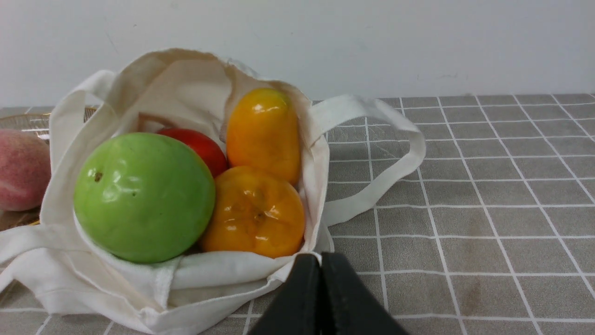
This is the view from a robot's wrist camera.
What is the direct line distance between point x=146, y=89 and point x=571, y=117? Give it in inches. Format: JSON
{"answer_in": 20}

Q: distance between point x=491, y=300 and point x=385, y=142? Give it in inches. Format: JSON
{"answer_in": 9}

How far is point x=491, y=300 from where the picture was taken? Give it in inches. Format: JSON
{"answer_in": 12}

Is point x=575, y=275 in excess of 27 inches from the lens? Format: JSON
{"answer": false}

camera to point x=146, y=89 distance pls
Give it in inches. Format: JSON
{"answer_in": 13}

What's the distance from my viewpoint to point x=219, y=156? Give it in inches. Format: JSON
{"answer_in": 14}

